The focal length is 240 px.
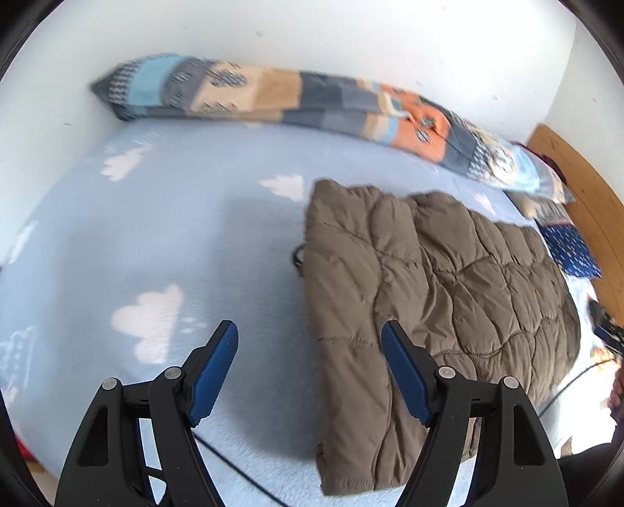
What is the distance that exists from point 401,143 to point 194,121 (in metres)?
0.569

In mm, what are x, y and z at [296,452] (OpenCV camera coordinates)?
(-12, 172, 163)

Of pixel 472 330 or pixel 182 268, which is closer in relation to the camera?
pixel 472 330

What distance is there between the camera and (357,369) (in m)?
0.139

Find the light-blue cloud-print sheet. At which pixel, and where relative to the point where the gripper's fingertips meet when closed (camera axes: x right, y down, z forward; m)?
(156, 241), offset (-0.205, -0.059, 0.142)

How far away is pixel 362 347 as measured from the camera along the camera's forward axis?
148 mm

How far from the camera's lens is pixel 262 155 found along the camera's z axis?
17.57 inches

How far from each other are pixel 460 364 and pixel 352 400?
0.098m

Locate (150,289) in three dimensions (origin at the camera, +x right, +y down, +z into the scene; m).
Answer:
(-0.184, 0.034, 0.232)

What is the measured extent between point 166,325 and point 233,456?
0.147m

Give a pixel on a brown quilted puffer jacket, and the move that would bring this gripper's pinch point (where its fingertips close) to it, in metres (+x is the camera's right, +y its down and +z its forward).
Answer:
(421,304), offset (0.093, 0.002, 0.054)

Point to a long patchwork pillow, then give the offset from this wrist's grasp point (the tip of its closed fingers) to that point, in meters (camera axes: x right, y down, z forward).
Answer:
(296,98), offset (-0.035, -0.443, 0.375)

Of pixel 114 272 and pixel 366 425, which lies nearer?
pixel 366 425

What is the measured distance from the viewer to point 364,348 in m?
0.147

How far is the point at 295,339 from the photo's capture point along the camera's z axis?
0.236 m

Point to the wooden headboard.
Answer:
[585, 202]

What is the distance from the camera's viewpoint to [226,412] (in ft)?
0.577

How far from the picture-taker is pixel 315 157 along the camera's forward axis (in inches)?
18.86

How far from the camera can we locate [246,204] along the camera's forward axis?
0.345 metres

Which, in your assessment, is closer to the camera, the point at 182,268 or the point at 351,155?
the point at 182,268

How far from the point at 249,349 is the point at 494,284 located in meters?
0.261
